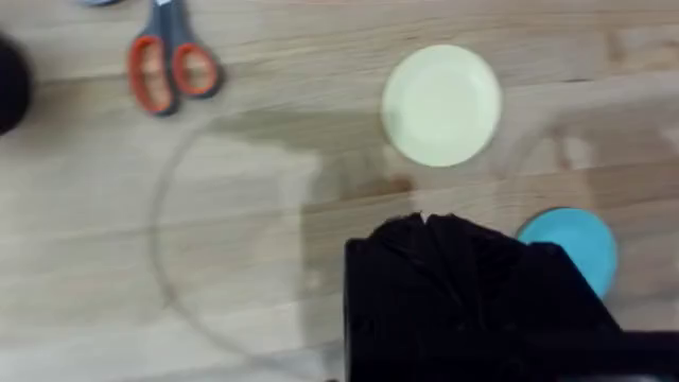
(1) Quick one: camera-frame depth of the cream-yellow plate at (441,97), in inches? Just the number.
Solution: 14.9
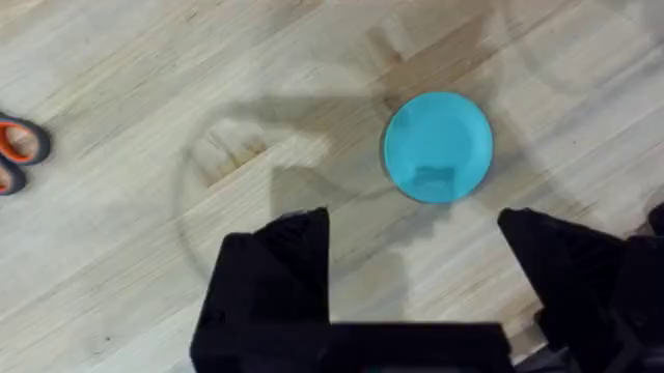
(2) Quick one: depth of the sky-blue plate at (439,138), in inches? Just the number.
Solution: 15.5
